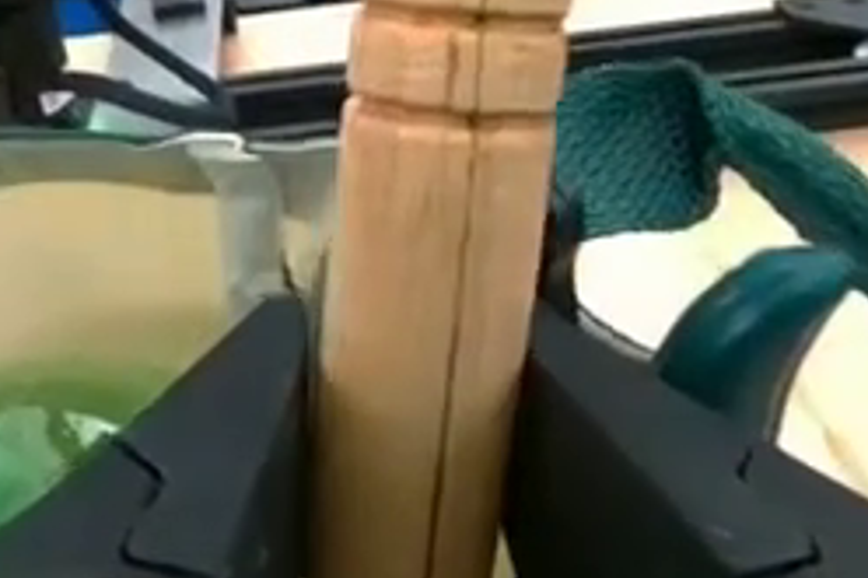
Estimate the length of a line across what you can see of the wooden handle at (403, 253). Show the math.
Actual size ~ 1.5 cm
Edges: (334, 246), (533, 266)
Apparent size = sqrt((533 - 334)**2 + (266 - 246)**2) = 200 px
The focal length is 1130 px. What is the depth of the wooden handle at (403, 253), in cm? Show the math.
Distance from the camera = focal length * actual size / apparent size = 1130 * 1.5 / 200 = 8.5 cm
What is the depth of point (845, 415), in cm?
29.6
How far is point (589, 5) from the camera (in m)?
0.543
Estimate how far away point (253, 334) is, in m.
0.096
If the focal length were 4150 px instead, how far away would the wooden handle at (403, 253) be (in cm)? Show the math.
Distance from the camera = focal length * actual size / apparent size = 4150 * 1.5 / 200 = 31.1 cm
